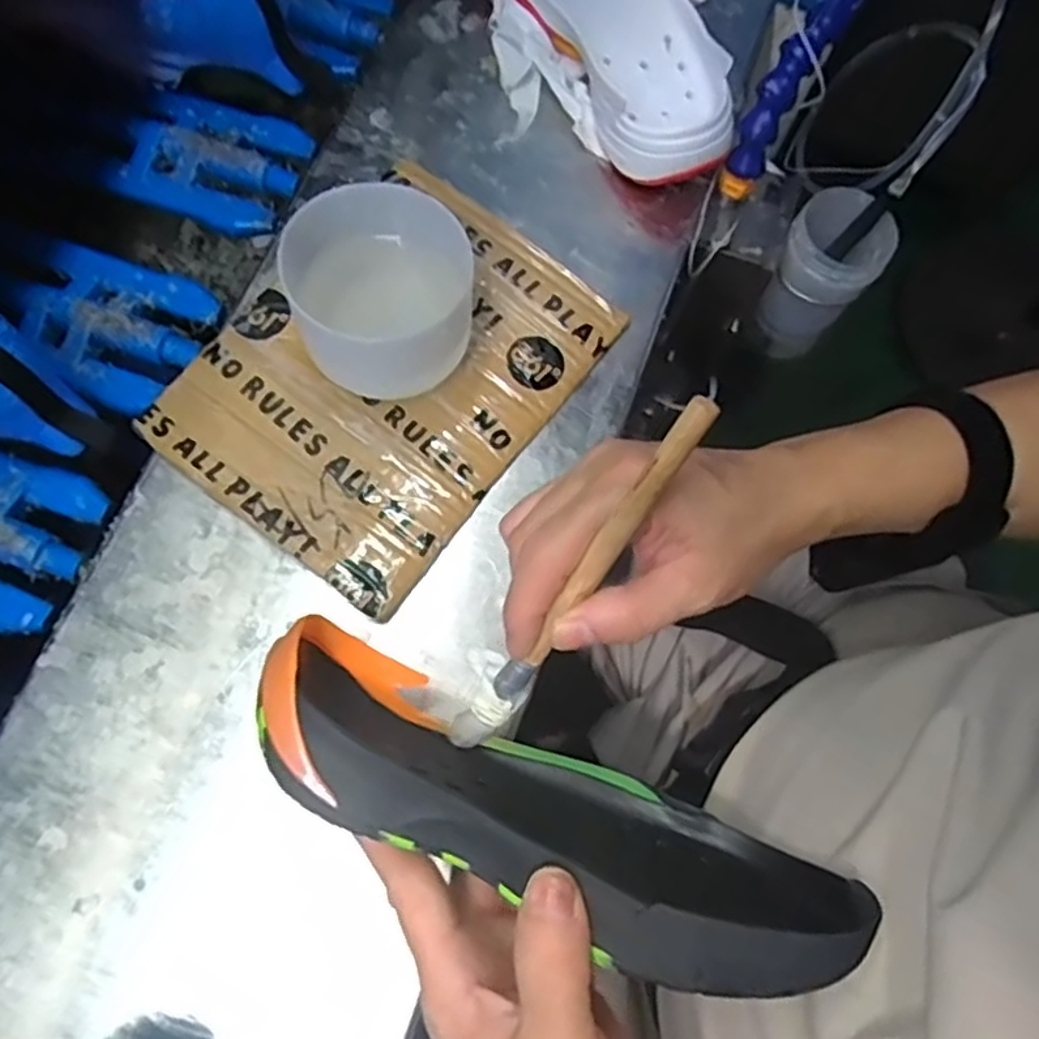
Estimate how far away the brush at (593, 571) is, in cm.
29.7
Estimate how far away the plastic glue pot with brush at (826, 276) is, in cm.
60.7
